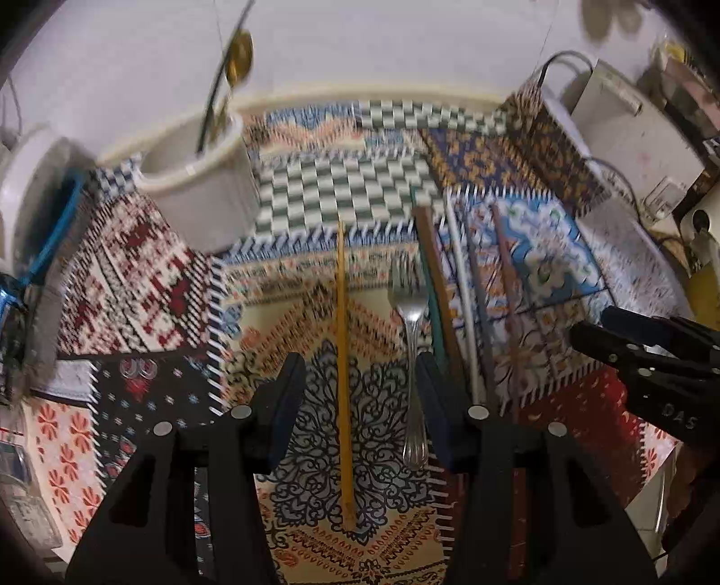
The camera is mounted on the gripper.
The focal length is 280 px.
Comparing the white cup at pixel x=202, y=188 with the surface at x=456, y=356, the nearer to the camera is the white cup at pixel x=202, y=188.
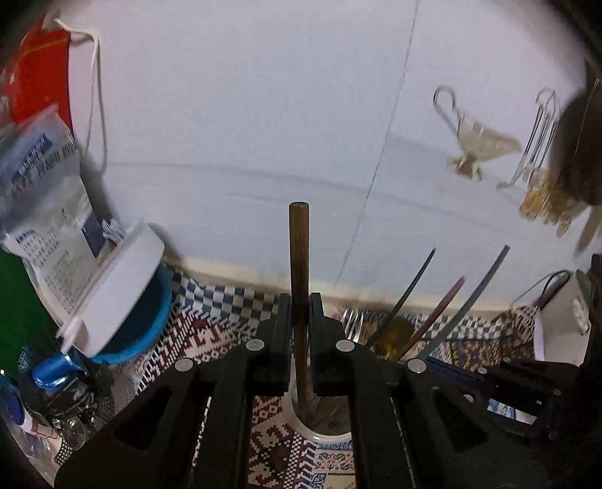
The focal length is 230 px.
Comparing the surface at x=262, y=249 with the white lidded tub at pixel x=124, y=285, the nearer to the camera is the white lidded tub at pixel x=124, y=285.
